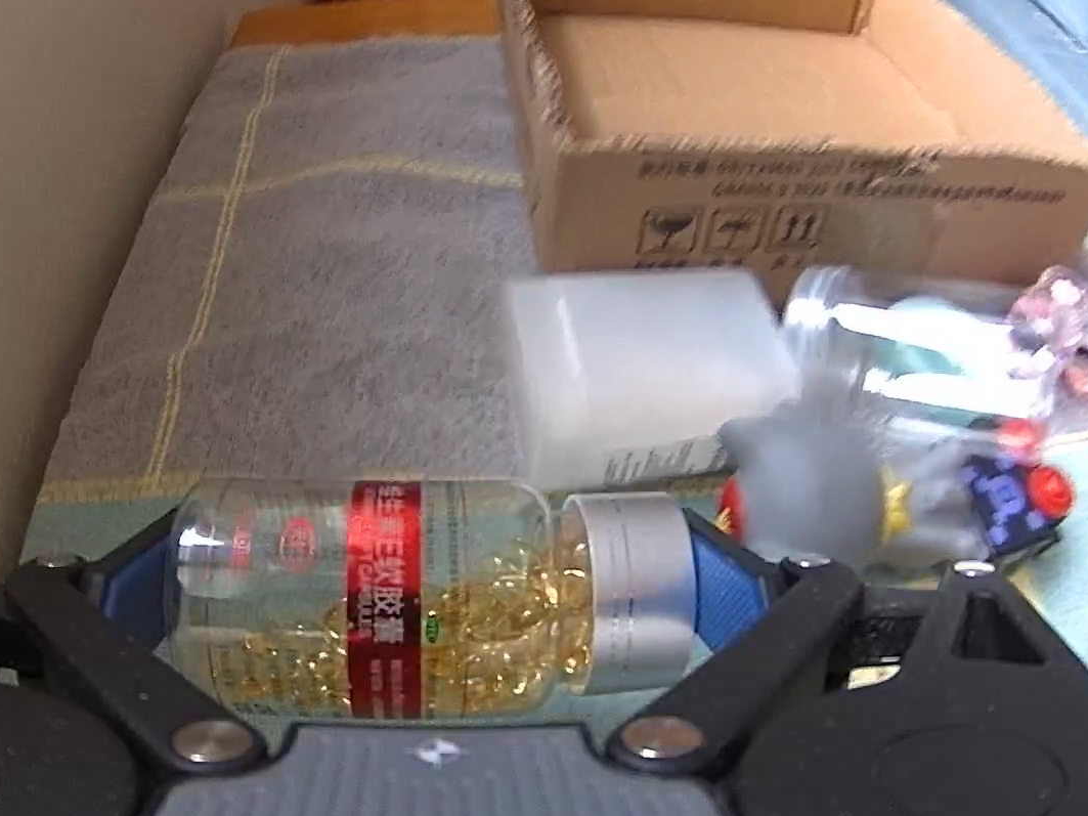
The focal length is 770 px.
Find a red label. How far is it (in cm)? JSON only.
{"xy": [391, 661], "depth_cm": 10.9}
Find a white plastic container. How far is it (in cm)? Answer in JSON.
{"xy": [629, 371], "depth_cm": 21.0}
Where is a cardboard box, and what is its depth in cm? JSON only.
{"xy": [727, 98], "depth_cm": 34.9}
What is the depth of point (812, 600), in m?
0.083
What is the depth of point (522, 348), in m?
0.217
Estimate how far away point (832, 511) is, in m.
0.177
